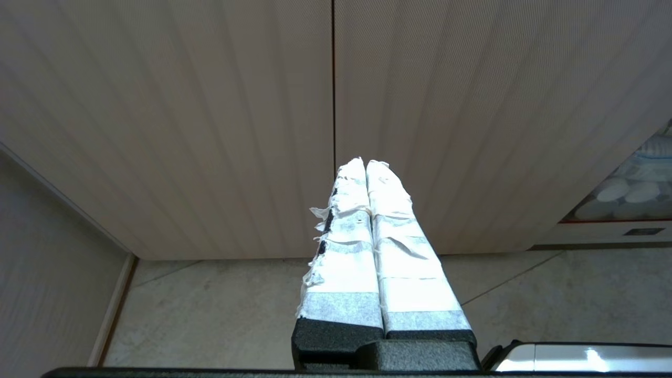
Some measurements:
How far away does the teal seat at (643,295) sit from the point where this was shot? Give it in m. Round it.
not found
How far off is the surface at (221,176) from whoever took this picture? Give it in m. Round it.
0.49
Can the camera see the pale floor tiles right now? Answer yes or no.
yes
